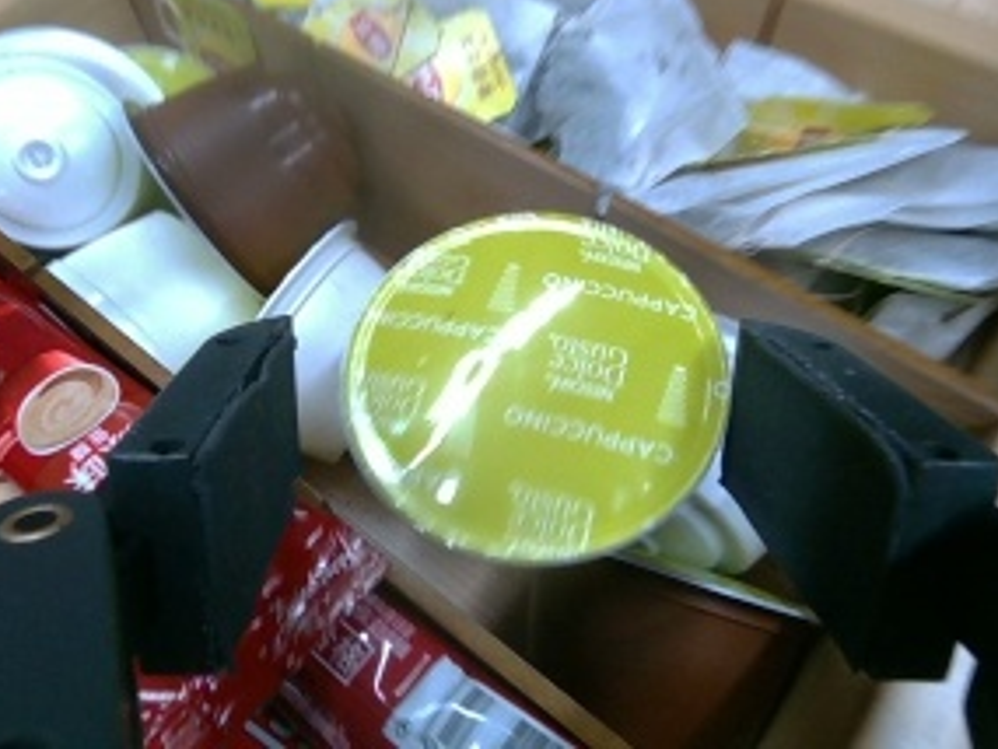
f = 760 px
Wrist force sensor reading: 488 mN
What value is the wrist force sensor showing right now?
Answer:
The wrist force sensor reads 488 mN.
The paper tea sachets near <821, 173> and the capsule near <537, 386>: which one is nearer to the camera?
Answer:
capsule
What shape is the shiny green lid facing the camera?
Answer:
round
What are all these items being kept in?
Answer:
a divided wooden box
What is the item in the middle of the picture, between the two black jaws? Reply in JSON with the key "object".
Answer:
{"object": "coffee capsule"}
